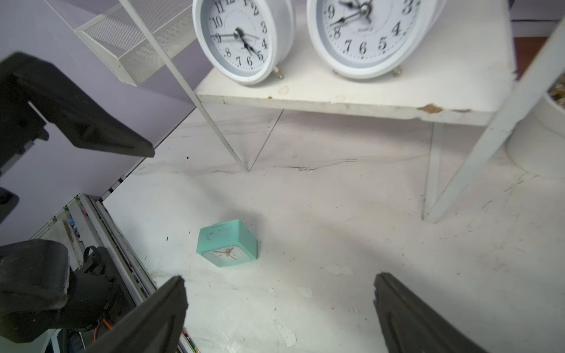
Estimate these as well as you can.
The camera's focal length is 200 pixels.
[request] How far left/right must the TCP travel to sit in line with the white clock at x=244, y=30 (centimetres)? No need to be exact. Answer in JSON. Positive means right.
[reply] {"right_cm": -3}
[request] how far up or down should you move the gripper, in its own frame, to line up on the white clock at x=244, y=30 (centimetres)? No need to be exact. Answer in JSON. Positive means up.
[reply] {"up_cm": 12}
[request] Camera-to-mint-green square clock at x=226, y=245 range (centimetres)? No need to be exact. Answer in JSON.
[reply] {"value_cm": 24}
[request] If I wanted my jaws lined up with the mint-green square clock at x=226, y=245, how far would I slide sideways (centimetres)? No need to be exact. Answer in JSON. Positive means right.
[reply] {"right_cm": -7}
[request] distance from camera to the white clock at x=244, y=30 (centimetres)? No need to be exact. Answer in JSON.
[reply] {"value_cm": 18}
